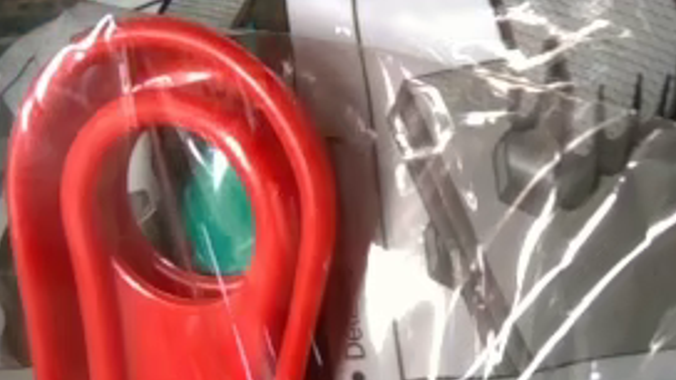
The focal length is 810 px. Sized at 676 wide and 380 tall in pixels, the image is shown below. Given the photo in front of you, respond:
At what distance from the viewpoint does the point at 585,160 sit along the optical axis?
3.40 inches

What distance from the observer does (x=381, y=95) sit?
0.096 meters

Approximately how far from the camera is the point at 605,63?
86 millimetres

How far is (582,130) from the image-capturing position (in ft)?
0.284

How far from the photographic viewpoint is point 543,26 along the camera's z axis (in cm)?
8.9

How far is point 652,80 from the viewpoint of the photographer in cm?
8.4

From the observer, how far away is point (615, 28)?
86 millimetres

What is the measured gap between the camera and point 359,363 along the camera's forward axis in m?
0.094
